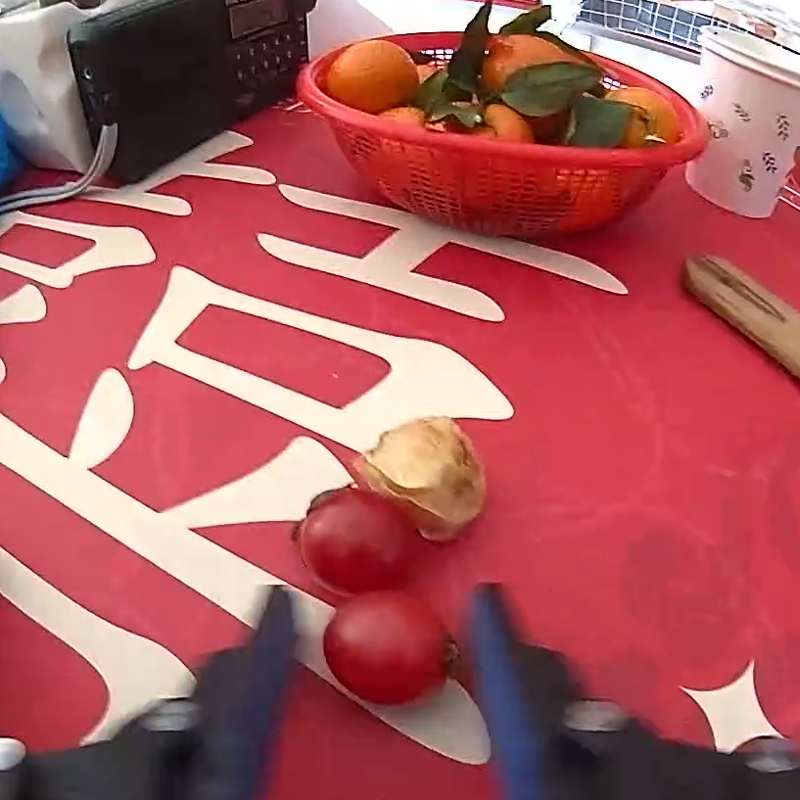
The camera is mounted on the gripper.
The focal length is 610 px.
Q1. How wide is the smooth tomato at (385, 646), for grasping purposes? Report lengths in centimetres. Format: JSON
A1. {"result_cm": 2.4}

Q2. Please tell me the depth of the smooth tomato at (385, 646) as seen from the camera. Report lengths in centimetres. Format: JSON
A2. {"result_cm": 10.7}

